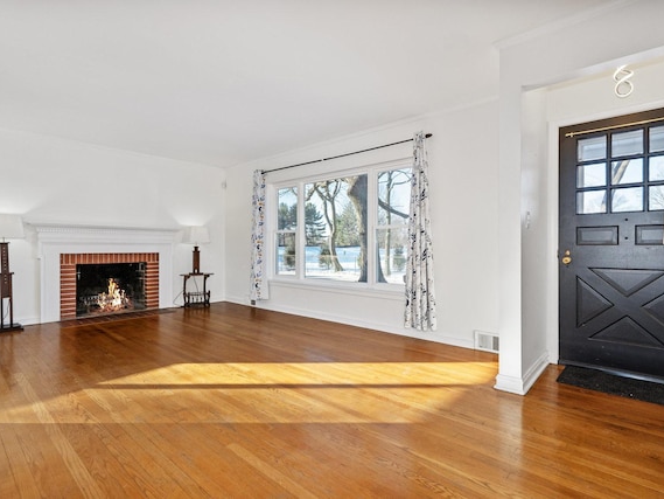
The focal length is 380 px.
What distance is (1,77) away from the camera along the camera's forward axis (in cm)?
335

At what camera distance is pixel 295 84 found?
3.49 metres

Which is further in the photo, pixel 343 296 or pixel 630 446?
pixel 343 296

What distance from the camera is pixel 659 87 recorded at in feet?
9.39

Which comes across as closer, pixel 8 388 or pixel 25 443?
pixel 25 443

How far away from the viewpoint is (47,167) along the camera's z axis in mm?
5203

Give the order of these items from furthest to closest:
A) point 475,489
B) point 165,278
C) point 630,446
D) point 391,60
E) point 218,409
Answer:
point 165,278 → point 391,60 → point 218,409 → point 630,446 → point 475,489

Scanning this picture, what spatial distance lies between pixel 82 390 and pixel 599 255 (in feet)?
13.9

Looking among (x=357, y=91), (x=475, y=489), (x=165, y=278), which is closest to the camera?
(x=475, y=489)

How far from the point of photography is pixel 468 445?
79.4 inches

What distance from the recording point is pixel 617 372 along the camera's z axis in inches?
121

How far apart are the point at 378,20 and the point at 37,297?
17.9 feet

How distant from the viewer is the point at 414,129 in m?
4.39

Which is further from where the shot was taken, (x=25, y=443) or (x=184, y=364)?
(x=184, y=364)

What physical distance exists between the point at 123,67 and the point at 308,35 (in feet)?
5.32

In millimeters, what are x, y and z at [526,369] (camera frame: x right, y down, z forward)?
(1487, 916, 2836)

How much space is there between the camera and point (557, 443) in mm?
2018

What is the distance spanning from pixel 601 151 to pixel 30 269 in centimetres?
670

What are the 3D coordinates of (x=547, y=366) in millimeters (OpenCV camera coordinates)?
(1918, 1036, 3299)

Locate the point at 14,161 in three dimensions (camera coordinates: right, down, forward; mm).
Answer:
(-4077, -1126, 4943)

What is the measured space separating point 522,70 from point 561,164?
1.10 meters

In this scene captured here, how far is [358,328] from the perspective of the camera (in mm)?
4833

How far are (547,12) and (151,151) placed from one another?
5.47 metres
